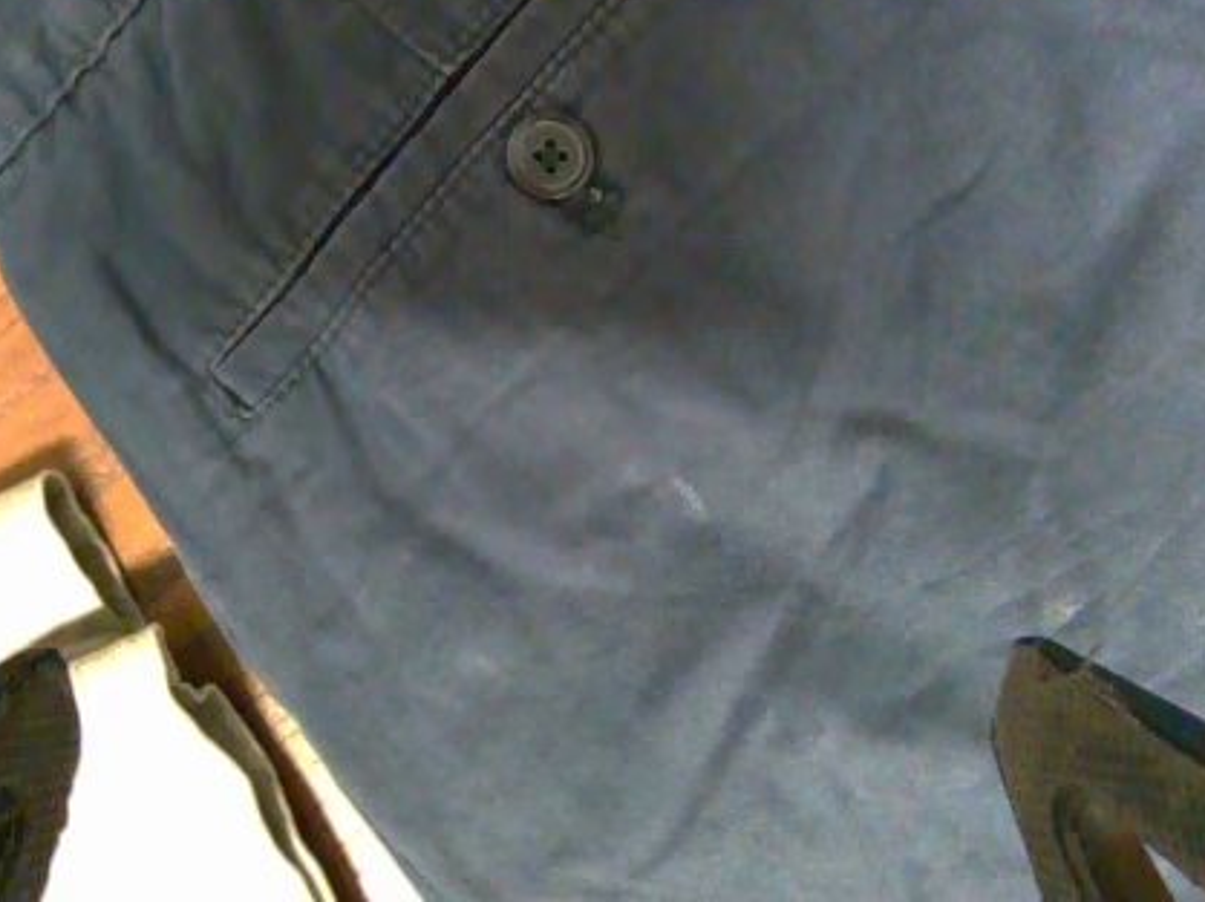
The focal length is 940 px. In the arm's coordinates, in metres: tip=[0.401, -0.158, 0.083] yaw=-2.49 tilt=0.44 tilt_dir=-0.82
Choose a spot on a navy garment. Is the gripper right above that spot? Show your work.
Navy garment: pixel (635, 502)
Spot straight below the gripper: (548, 578)
Gap right in the picture ≈ 0.015 m
Gap up in the picture ≈ 0.013 m
Picture right, in the arm's axes = (cos(yaw), sin(yaw)) = (cos(-2.49), sin(-2.49)) = (-0.795, -0.606)
Picture up, in the arm's axes = (-sin(yaw), cos(yaw)) = (0.606, -0.795)
Move = gap right × picture right + gap up × picture up = 0.015 × (-0.795, -0.606) + 0.013 × (0.606, -0.795) = (-0.004, -0.019) m
New position = tip + move = (0.401, -0.158) + (-0.004, -0.019) = (0.397, -0.177) m
Distance to move = √((-0.004)² + (-0.019)²) = 0.019 m
Lined up (within 0.02 m)? 0.019 < 0.02, so yes
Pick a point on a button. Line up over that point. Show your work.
Button: pixel (552, 148)
Spot straight below the gripper: (548, 578)
Gap right in the picture ≈ 0.000 m
Gap up in the picture ≈ 0.076 m
Picture right, in the arm's axes = (cos(yaw), sin(yaw)) = (cos(-2.49), sin(-2.49)) = (-0.795, -0.606)
Picture up, in the arm's axes = (-sin(yaw), cos(yaw)) = (0.606, -0.795)
Move = gap right × picture right + gap up × picture up = 0.000 × (-0.795, -0.606) + 0.076 × (0.606, -0.795) = (0.046, -0.060) m
New position = tip + move = (0.401, -0.158) + (0.046, -0.060) = (0.447, -0.218) m
Distance to move = √(0.046² + (-0.060)²) = 0.076 m
Lined up before the move (within 0.02 m)? 0.076 ≥ 0.02, so no
